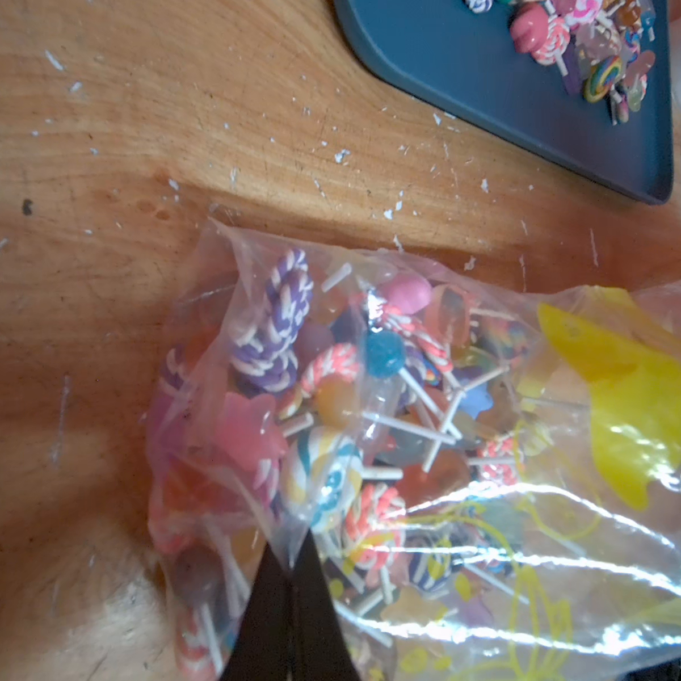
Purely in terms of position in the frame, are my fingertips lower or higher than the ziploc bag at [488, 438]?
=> lower
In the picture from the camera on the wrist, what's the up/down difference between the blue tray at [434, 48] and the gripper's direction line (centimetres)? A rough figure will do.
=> 12 cm up
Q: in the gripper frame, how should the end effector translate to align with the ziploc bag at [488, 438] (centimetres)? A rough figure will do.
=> 6 cm right, 1 cm up
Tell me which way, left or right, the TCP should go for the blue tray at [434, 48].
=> right
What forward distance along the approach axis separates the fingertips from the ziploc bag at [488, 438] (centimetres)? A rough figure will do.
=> 3 cm
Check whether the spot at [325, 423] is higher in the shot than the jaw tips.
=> yes
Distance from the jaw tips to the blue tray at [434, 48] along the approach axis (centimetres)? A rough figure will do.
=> 16 cm
